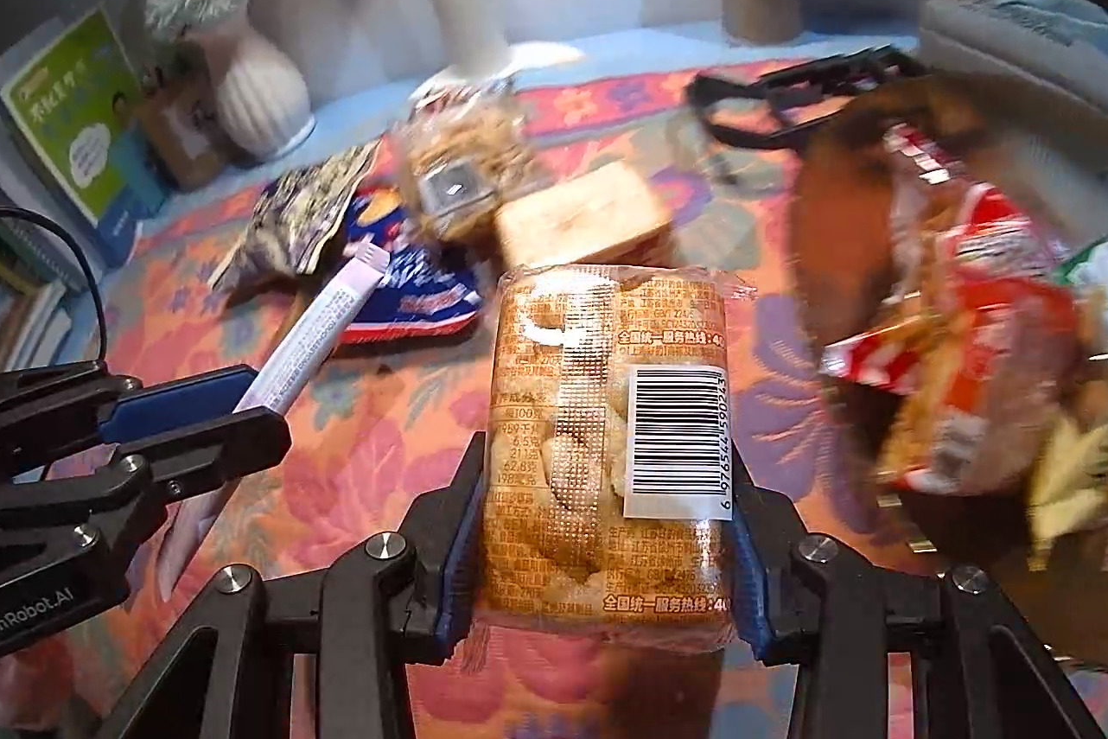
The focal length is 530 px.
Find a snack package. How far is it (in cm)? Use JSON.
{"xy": [607, 501], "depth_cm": 8.8}
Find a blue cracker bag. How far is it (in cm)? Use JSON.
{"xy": [419, 298], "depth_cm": 24.4}
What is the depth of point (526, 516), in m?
0.088
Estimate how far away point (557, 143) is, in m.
0.332
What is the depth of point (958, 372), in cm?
12.0
